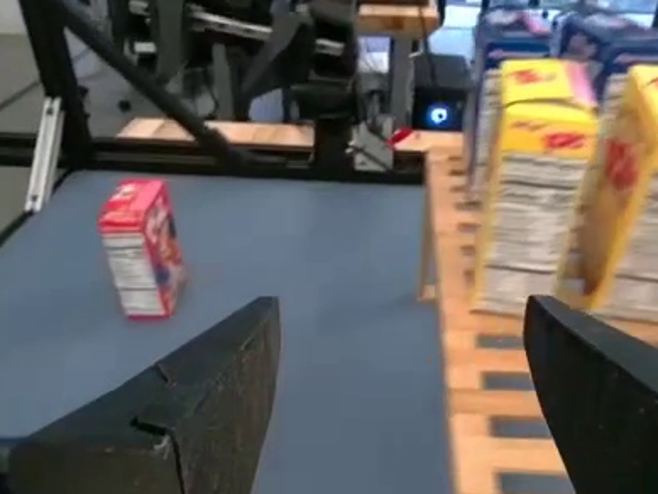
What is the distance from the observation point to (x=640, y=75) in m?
0.26

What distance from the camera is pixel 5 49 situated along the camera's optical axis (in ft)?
12.55

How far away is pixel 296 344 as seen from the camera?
525mm

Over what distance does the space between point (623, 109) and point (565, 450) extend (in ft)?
0.80

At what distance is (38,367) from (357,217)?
1.264 ft

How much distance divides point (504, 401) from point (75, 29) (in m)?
0.69

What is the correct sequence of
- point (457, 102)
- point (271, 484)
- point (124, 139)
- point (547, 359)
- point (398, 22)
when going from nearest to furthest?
point (547, 359), point (271, 484), point (124, 139), point (398, 22), point (457, 102)

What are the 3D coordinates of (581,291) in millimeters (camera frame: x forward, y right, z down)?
(313, 148, 26)

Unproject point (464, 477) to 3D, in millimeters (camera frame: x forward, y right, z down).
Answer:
(233, 58, 99)

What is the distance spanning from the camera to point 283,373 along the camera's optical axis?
49.8cm

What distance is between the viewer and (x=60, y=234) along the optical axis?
2.222 ft

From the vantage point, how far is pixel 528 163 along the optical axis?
0.803ft

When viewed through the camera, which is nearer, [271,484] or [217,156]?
[271,484]

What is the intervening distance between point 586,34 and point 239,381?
14.47 inches

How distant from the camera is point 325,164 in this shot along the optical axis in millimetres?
771

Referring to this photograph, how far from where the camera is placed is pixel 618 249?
0.27 m

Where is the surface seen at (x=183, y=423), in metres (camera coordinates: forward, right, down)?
(0.062, -0.016, 0.019)

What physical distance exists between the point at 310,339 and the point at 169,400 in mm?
470

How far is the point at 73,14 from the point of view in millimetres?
691

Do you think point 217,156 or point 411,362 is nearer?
point 411,362

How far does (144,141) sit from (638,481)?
0.85 metres

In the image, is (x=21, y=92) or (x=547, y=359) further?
(x=21, y=92)

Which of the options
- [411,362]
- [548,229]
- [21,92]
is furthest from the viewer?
[21,92]
